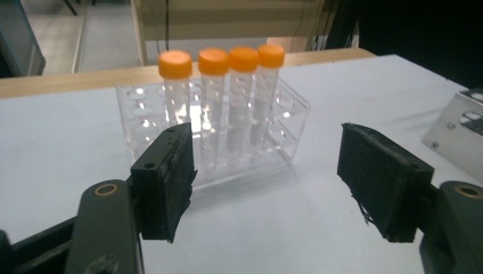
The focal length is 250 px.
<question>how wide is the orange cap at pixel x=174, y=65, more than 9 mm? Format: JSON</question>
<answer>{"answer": true}</answer>
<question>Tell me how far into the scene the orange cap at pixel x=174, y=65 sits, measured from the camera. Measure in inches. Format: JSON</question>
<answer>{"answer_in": 5.9}</answer>
